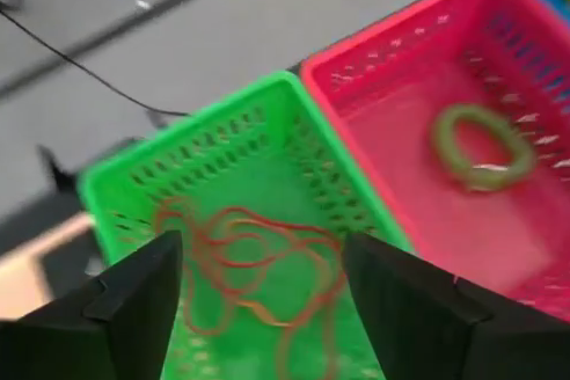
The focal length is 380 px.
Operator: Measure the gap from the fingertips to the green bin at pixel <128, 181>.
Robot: 10 centimeters.
